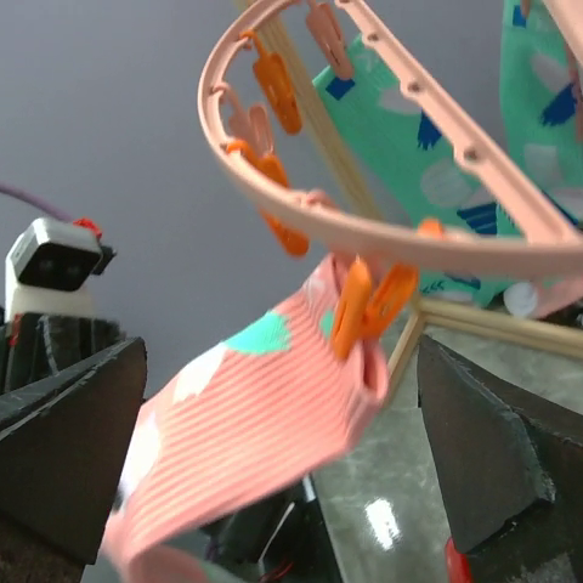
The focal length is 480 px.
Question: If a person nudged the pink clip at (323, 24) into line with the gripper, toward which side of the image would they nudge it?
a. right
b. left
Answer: b

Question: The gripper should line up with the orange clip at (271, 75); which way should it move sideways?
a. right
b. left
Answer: b

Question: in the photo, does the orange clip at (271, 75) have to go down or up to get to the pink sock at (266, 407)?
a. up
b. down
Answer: b

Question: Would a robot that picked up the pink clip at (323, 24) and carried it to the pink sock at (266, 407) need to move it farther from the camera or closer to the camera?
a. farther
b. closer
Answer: b

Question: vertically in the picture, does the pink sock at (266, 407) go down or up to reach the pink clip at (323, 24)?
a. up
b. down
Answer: a

